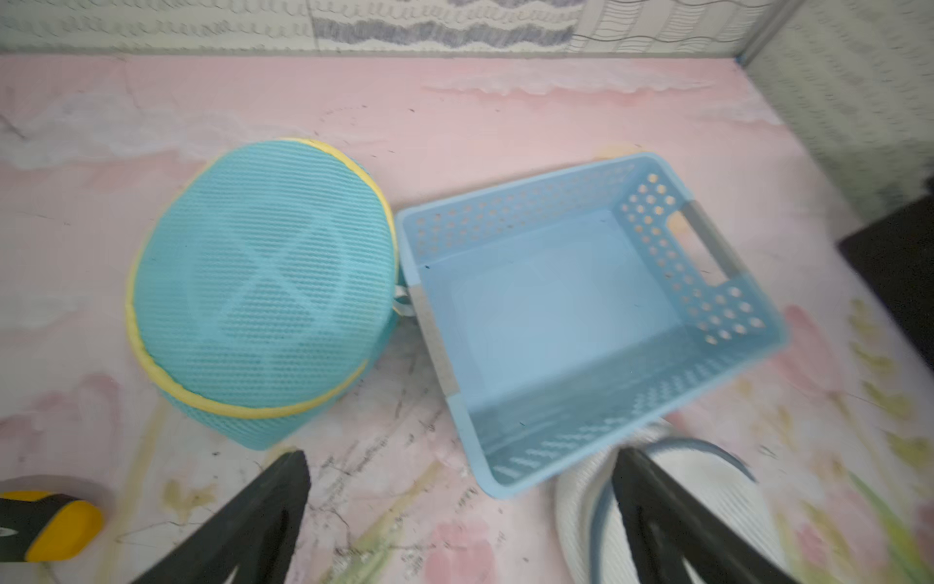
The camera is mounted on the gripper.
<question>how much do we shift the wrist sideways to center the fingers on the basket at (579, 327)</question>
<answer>Right: 12.4 centimeters.</answer>
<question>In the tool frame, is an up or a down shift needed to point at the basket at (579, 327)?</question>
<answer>Down.</answer>
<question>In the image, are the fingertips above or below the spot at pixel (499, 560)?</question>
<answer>Above.</answer>
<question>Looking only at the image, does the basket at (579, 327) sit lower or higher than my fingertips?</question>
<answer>Higher.</answer>
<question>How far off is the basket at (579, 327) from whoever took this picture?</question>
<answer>34.5 centimeters.</answer>
